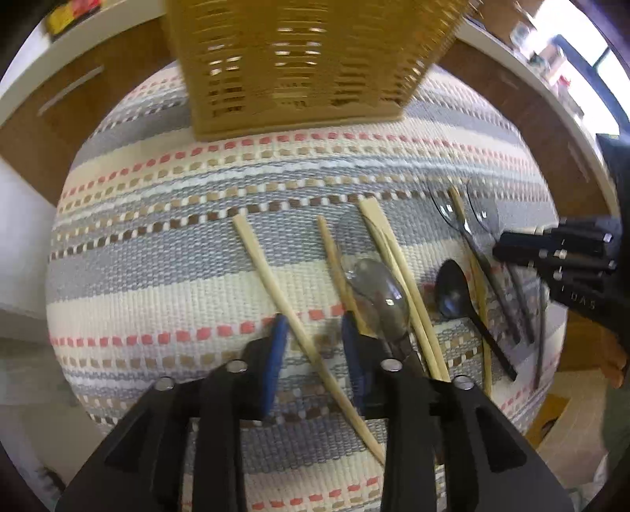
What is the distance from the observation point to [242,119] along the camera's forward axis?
146 mm

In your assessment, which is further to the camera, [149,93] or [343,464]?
[149,93]

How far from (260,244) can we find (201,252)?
0.037m

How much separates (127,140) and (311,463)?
28.2 cm

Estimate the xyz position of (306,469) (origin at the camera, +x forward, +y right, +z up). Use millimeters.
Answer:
(108, -5, -128)

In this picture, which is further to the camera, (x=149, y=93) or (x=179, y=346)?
(x=149, y=93)

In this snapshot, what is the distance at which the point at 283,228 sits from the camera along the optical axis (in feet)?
0.478

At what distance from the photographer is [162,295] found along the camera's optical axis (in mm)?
123

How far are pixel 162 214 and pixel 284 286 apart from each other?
0.313ft

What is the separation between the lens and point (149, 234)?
130mm

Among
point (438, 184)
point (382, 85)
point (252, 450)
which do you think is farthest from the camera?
point (438, 184)

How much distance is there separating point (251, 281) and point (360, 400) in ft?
0.299

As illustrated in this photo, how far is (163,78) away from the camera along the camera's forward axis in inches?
6.59

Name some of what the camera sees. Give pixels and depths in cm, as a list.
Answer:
- chopstick (299, 335): 13.1 cm
- striped mat (165, 275): 12.6 cm
- wicker basket (299, 66): 11.3 cm

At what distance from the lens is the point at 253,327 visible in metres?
0.128

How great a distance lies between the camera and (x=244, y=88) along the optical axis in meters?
0.119

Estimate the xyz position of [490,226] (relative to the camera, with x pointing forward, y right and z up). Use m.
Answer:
(0.177, 0.159, 0.032)

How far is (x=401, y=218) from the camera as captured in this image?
0.161m
